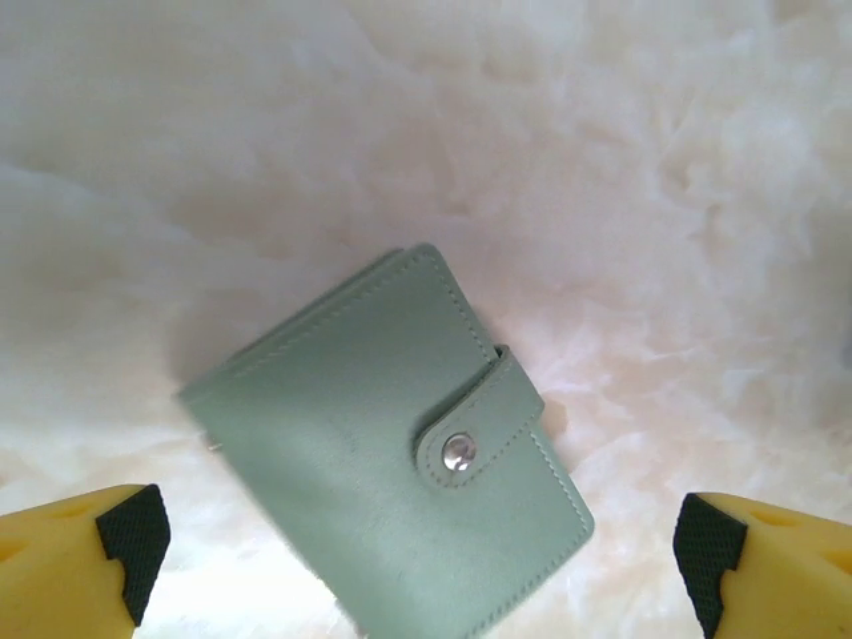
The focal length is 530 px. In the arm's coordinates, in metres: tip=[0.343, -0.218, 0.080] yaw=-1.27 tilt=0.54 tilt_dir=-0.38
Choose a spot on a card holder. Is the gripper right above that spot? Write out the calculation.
Card holder: at (377, 422)
Going straight down, the gripper lands at: (355, 442)
Gap right in the image ~ 0.006 m
Gap up in the image ~ 0.006 m
Image right, in the arm's axes = (cos(yaw), sin(yaw)) = (cos(-1.27), sin(-1.27)) = (0.296, -0.955)
Image up, in the arm's axes = (-sin(yaw), cos(yaw)) = (0.955, 0.296)
Move = gap right * image right + gap up * image up = 0.006 * (0.296, -0.955) + 0.006 * (0.955, 0.296) = (0.008, -0.004) m
Target = tip + move = (0.343, -0.218) + (0.008, -0.004) = (0.351, -0.222) m
Length of the move = sqrt(0.008**2 + (-0.004)**2) = 0.009 m
Lined up (within 0.02 m)? 0.009 < 0.02, so yes
